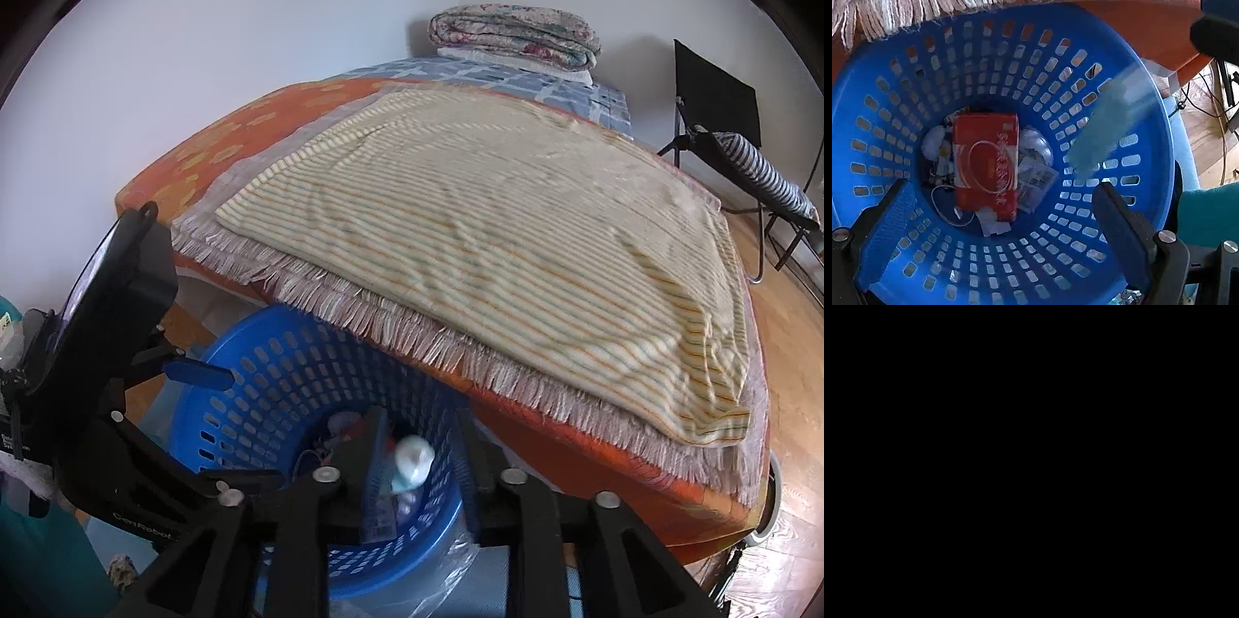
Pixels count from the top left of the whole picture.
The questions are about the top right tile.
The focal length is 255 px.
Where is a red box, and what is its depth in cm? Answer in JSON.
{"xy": [986, 165], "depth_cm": 27.2}
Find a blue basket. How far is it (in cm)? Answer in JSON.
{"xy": [996, 304], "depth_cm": 15.0}
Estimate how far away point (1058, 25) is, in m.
0.199
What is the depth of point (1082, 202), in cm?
26.5
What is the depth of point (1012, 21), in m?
0.206
